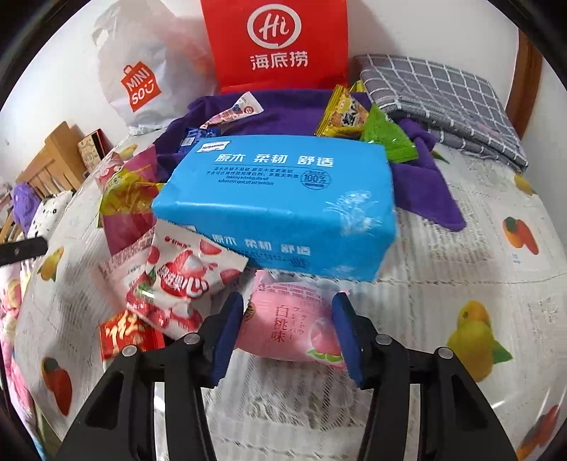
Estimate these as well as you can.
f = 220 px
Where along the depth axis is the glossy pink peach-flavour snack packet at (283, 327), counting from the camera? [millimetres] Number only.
96
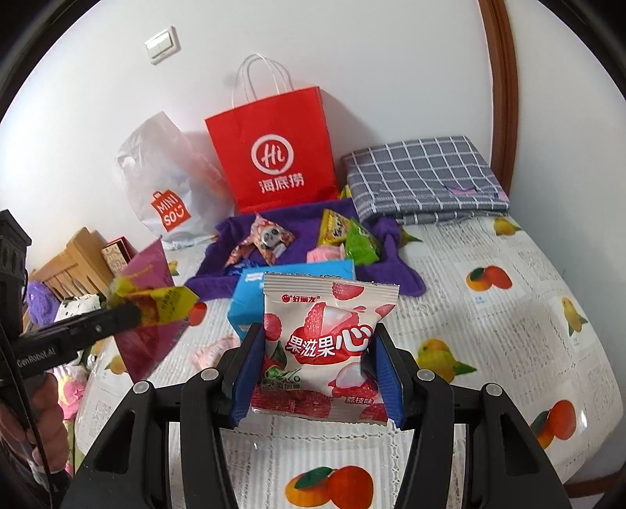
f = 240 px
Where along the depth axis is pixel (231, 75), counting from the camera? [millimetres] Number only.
394
